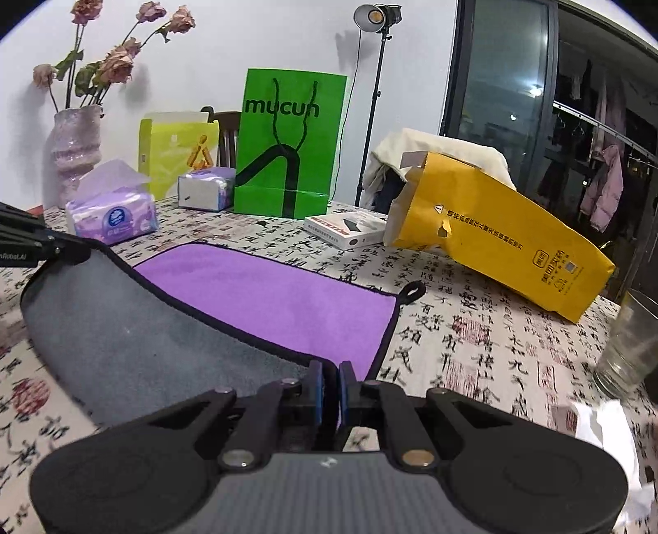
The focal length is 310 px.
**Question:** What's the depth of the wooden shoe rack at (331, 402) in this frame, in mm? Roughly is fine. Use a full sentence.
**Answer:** I can't tell, because I don't see any wooden shoe rack.

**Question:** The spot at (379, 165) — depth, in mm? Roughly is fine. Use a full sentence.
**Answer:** The estimated depth of the spot at (379, 165) from the camera is 1234 mm.

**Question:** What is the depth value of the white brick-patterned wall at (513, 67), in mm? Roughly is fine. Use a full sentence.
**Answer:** I can't answer that: there isn't a white brick-patterned wall in the photo.

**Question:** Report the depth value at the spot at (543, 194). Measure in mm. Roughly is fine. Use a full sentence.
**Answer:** In this image, the depth of the spot at (543, 194) is roughly 2368 mm.

